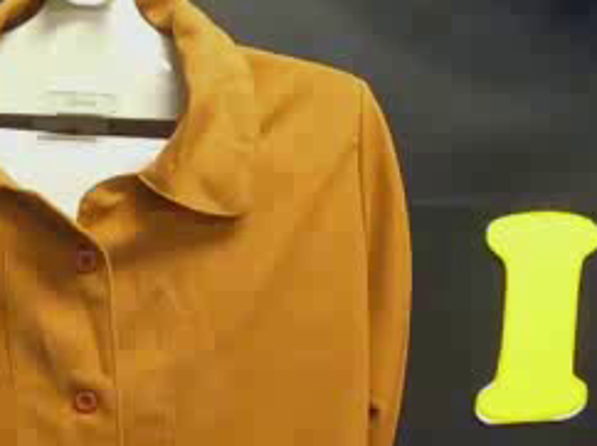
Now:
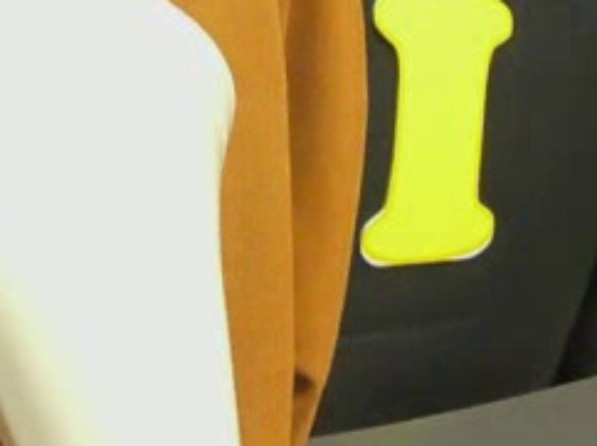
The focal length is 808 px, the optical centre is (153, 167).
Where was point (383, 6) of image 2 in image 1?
[493, 229]
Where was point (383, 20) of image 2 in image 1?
[493, 240]
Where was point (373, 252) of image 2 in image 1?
[485, 412]
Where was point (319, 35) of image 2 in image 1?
[386, 263]
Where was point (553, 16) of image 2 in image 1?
out of view
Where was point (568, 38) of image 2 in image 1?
out of view
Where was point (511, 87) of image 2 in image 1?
out of view
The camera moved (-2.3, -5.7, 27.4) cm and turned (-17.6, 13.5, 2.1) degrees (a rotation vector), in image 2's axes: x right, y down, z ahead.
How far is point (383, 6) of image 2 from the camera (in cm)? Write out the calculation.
In image 1: (493, 229)
Lens distortion: too large to triangulate
Estimated depth ≈ 73.9 cm
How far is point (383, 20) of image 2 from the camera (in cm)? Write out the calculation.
In image 1: (493, 240)
Lens distortion: too large to triangulate
Estimated depth ≈ 74.3 cm
